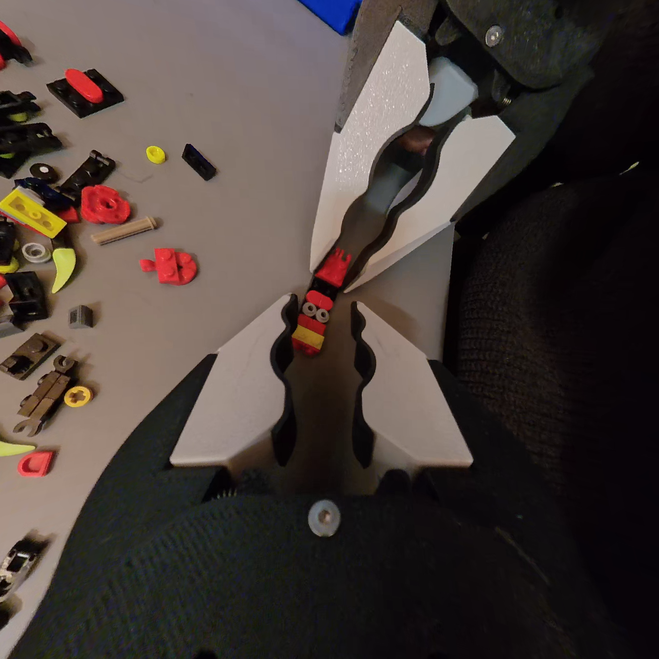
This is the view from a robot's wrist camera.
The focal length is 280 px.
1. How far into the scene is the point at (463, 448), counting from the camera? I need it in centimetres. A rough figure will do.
7 cm
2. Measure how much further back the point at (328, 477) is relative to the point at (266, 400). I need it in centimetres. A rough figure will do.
6 cm
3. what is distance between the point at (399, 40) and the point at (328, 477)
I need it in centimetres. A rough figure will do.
19 cm
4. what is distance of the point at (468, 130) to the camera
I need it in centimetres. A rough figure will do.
12 cm
